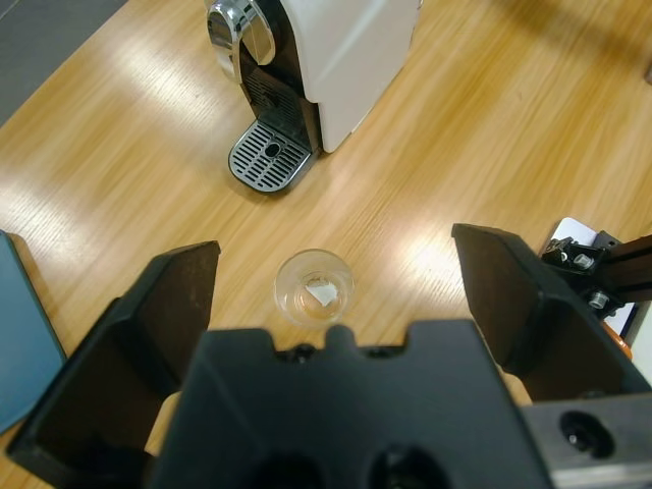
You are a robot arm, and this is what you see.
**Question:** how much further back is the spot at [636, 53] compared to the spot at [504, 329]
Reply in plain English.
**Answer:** 0.314 meters behind.

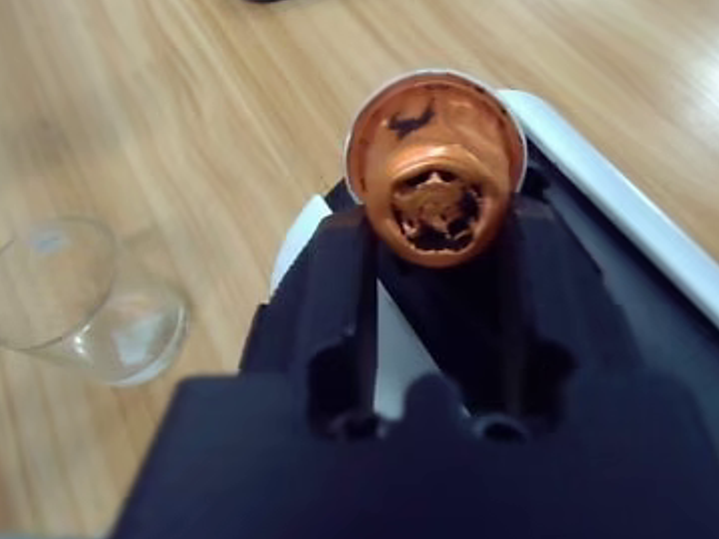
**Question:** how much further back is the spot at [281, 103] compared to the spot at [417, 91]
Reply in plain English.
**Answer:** 0.351 meters behind.

